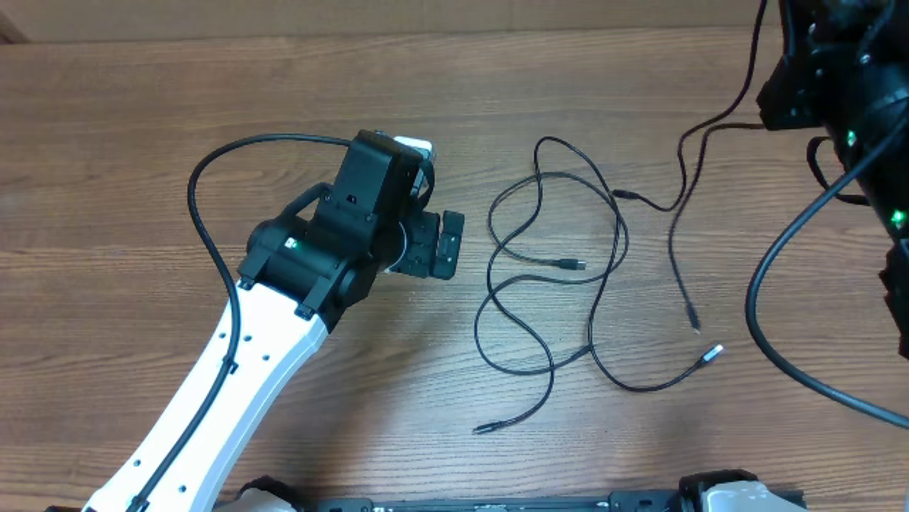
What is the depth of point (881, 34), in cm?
37.6
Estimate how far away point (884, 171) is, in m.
0.353
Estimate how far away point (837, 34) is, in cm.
38.8
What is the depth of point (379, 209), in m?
0.519
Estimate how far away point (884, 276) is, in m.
0.344
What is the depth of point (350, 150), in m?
0.497
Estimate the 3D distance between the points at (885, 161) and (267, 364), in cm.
38.6
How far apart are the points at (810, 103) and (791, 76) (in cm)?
3.2
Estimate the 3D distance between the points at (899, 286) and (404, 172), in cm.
33.6
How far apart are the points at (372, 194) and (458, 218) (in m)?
0.158
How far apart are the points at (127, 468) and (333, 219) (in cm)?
22.1
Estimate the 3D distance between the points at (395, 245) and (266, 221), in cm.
13.0
